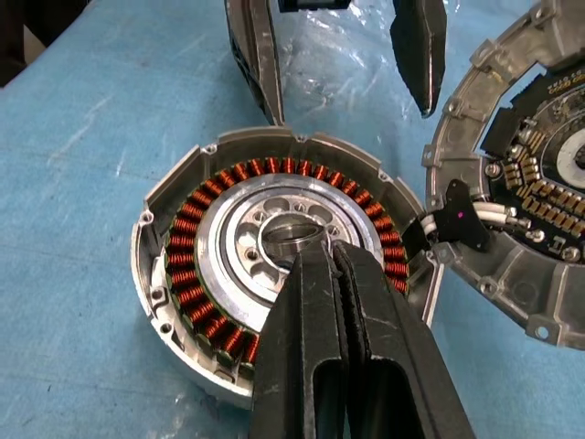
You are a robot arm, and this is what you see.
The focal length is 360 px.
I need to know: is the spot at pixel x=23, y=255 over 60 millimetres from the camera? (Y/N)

Y

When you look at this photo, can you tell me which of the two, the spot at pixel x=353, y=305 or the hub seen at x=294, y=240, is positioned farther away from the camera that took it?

That would be the hub seen at x=294, y=240.

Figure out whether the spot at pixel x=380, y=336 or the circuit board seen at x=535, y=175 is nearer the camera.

It looks like the spot at pixel x=380, y=336 is nearer.

